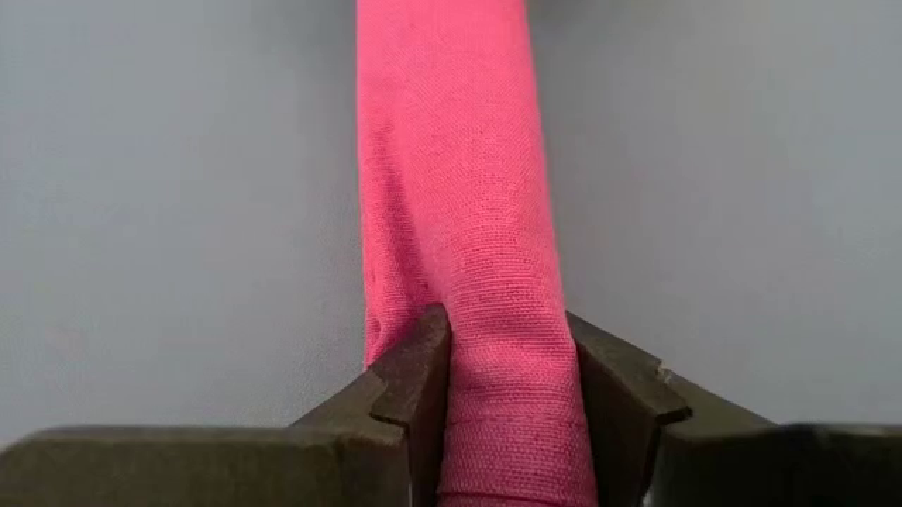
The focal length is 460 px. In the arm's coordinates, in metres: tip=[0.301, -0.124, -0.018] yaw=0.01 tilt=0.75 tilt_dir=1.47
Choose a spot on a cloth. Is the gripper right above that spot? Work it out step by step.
Cloth: pixel (455, 209)
Spot straight below the gripper: (497, 338)
Gap right in the image ≈ -0.012 m
Gap up in the image ≈ 0.025 m
Image right, in the arm's axes = (cos(yaw), sin(yaw)) = (cos(0.01), sin(0.01)) = (1.000, 0.010)
Image up, in the arm's axes = (-sin(yaw), cos(yaw)) = (-0.010, 1.000)
Move = gap right × image right + gap up × image up = -0.012 × (1.000, 0.010) + 0.025 × (-0.010, 1.000) = (-0.012, 0.025) m
Goal = tip + move = (0.301, -0.124) + (-0.012, 0.025) = (0.289, -0.099) m
Distance to move = √((-0.012)² + 0.025²) = 0.028 m
Lined up (within 0.02 m)? 0.028 ≥ 0.02, so no
